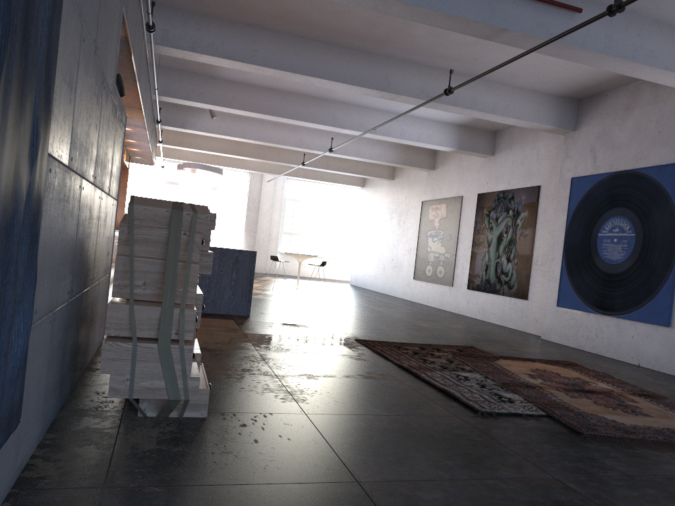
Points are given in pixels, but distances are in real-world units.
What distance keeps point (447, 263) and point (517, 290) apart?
306 cm

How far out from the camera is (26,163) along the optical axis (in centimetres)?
185

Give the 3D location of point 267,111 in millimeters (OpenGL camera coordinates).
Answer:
(-1753, 2871, -10825)

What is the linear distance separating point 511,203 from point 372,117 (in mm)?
3212

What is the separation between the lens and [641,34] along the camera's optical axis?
6342 mm

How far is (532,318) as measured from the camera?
10.5 meters

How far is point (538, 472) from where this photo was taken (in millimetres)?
3147

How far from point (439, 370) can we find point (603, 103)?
5.62 m

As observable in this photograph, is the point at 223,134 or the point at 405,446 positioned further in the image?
the point at 223,134

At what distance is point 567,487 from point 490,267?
30.4 ft

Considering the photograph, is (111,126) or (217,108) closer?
(111,126)

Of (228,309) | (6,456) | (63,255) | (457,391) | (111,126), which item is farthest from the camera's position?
(228,309)

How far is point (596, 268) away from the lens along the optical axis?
8.75m

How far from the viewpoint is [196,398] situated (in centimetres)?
324

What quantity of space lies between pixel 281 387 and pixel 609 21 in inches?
201

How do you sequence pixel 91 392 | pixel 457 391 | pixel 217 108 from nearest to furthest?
pixel 91 392
pixel 457 391
pixel 217 108

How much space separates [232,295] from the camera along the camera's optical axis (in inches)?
335

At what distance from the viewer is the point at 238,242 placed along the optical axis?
71.8 feet

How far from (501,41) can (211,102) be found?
6.05 metres

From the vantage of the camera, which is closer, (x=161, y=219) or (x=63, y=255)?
(x=63, y=255)

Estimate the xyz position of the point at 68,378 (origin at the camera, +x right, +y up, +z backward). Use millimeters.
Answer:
(-1780, -683, -3534)

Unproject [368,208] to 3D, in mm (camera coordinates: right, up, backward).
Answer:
(217, 1945, -19826)

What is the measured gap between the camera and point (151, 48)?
698 cm
